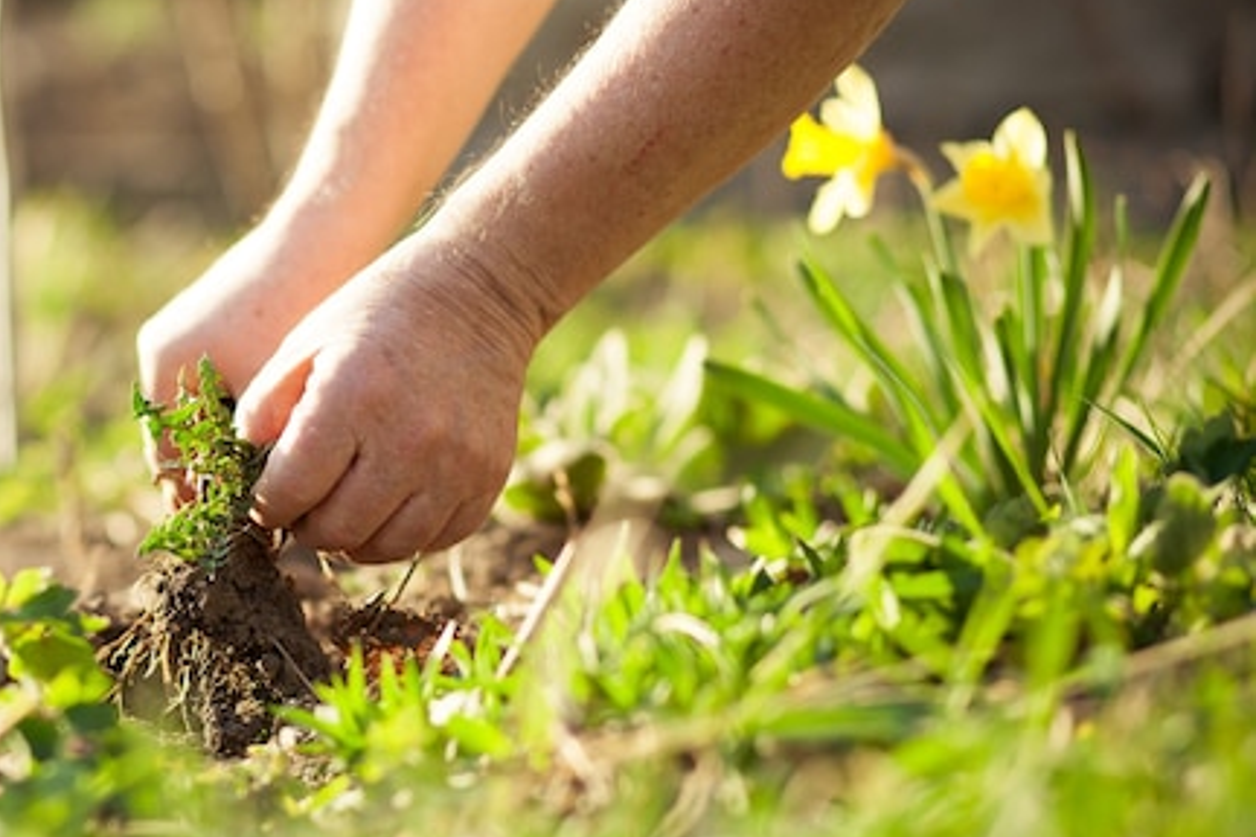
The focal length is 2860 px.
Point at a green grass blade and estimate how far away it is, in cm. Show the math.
Location: (815, 414)
Edges: (707, 364), (920, 460)
Size in the image = sqrt((920 - 707)^2 + (460 - 364)^2) = 234 px
Real size: about 8.9 cm
Distance from the camera = focal length * real size / size in the image = 2860 * 8.9 / 234 = 108.8 cm
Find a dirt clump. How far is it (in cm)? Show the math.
Location: (219, 646)
Edges: (106, 666), (309, 632)
Size in the image = sqrt((309 - 106)^2 + (666 - 632)^2) = 206 px
Real size: about 7.2 cm
Distance from the camera = focal length * real size / size in the image = 2860 * 7.2 / 206 = 100.0 cm
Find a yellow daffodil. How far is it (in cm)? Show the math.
Location: (841, 152)
Edges: (824, 233), (859, 68)
Size in the image = sqrt((859 - 824)^2 + (233 - 68)^2) = 169 px
Real size: about 6.6 cm
Distance from the camera = focal length * real size / size in the image = 2860 * 6.6 / 169 = 111.7 cm
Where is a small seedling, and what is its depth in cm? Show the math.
Location: (204, 472)
Edges: (202, 358), (210, 573)
Size in the image = sqrt((210 - 202)^2 + (573 - 358)^2) = 215 px
Real size: about 7.4 cm
Distance from the camera = focal length * real size / size in the image = 2860 * 7.4 / 215 = 98.4 cm
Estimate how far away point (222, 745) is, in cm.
96.8
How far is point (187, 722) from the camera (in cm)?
98.5
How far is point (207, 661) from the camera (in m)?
0.99
